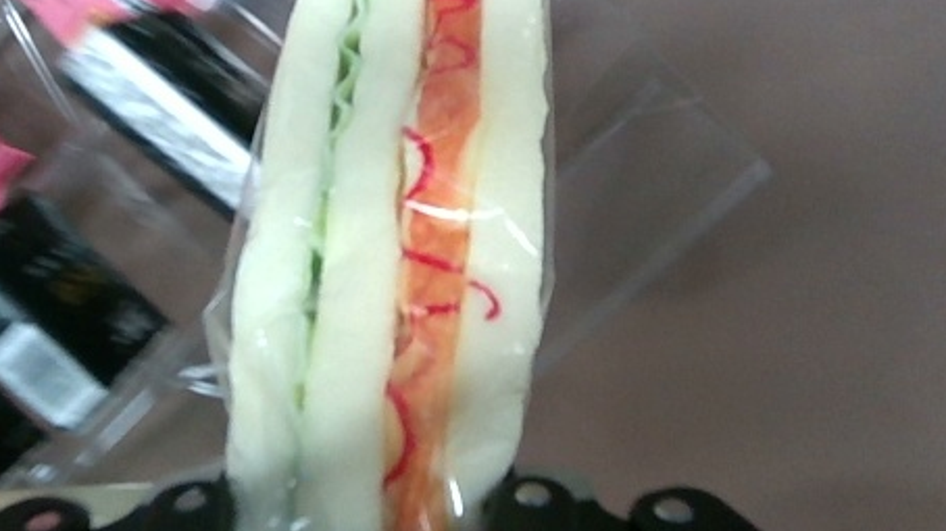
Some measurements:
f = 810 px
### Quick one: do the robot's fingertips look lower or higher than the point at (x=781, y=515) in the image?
higher

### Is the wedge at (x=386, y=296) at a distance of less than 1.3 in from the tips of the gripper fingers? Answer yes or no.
no

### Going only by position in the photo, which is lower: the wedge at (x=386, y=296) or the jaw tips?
the jaw tips

